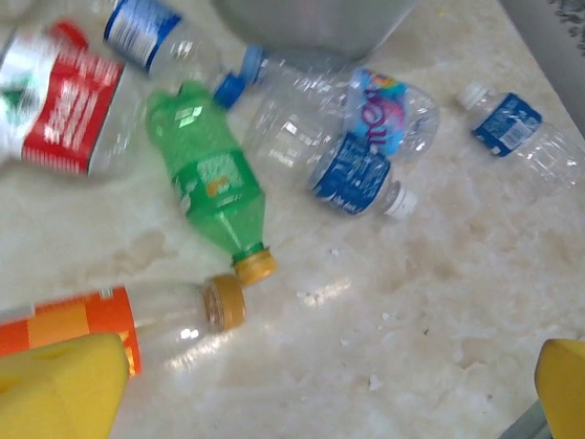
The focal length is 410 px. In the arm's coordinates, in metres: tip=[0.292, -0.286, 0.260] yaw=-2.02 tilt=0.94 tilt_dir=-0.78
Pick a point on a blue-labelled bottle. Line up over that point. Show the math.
Blue-labelled bottle: at (355, 177)
Spot straight below the gripper: (196, 378)
Offset right in the image ≈ 0.100 m
Offset up in the image ≈ 0.154 m
Image right, in the arm's axes = (cos(yaw), sin(yaw)) = (cos(-2.02), sin(-2.02)) = (-0.434, -0.901)
Image up, in the arm's axes = (-sin(yaw), cos(yaw)) = (0.901, -0.434)
Move = offset right × image right + offset up × image up = 0.100 × (-0.434, -0.901) + 0.154 × (0.901, -0.434) = (0.095, -0.157) m
Goal = tip + move = (0.292, -0.286) + (0.095, -0.157) = (0.387, -0.443) m
Distance to move = √(0.095² + (-0.157)²) = 0.184 m
Lined up to begin with (within 0.02 m)? 0.184 ≥ 0.02, so no
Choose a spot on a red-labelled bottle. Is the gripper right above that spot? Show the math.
Red-labelled bottle: at (63, 109)
Spot straight below the gripper: (196, 378)
Offset right in the image ≈ -0.115 m
Offset up in the image ≈ 0.162 m
Image right, in the arm's axes = (cos(yaw), sin(yaw)) = (cos(-2.02), sin(-2.02)) = (-0.434, -0.901)
Image up, in the arm's axes = (-sin(yaw), cos(yaw)) = (0.901, -0.434)
Move = offset right × image right + offset up × image up = -0.115 × (-0.434, -0.901) + 0.162 × (0.901, -0.434) = (0.196, 0.033) m
Goal = tip + move = (0.292, -0.286) + (0.196, 0.033) = (0.488, -0.253) m
Distance to move = √(0.196² + 0.033²) = 0.199 m
Lined up (within 0.02 m)? 0.199 ≥ 0.02, so no
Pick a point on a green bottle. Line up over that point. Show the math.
Green bottle: at (210, 177)
Spot straight below the gripper: (196, 378)
Offset right in the image ≈ -0.015 m (as if seen from straight overhead; perspective puts the point's pixel right of the landing spot)
Offset up in the image ≈ 0.129 m
Image right, in the arm's axes = (cos(yaw), sin(yaw)) = (cos(-2.02), sin(-2.02)) = (-0.434, -0.901)
Image up, in the arm's axes = (-sin(yaw), cos(yaw)) = (0.901, -0.434)
Move = offset right × image right + offset up × image up = -0.015 × (-0.434, -0.901) + 0.129 × (0.901, -0.434) = (0.123, -0.042) m
Goal = tip + move = (0.292, -0.286) + (0.123, -0.042) = (0.415, -0.328) m
Distance to move = √(0.123² + (-0.042)²) = 0.130 m
Lined up to begin with (within 0.02 m)? 0.130 ≥ 0.02, so no
